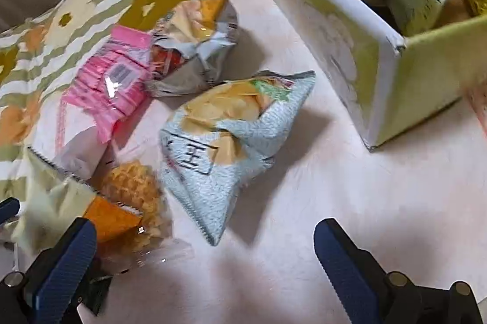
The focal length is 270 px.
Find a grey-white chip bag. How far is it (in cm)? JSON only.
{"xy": [229, 145], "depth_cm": 16.6}
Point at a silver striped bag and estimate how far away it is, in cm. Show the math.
Position in the image: (194, 44)
Edge pixels: (151, 46), (236, 44)
Span in the image = √((236 − 151)² + (46 − 44)²) = 85 px
True span ≈ 7.0 cm
Depth = focal length × true span / span in the image = 270 × 7.0 / 85 = 22.2 cm
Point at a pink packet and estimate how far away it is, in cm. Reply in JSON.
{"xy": [106, 79], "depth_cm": 27.5}
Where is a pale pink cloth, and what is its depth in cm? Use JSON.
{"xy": [291, 285], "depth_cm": 17.2}
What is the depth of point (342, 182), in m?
0.182
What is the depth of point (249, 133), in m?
0.165
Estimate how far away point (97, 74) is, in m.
0.278
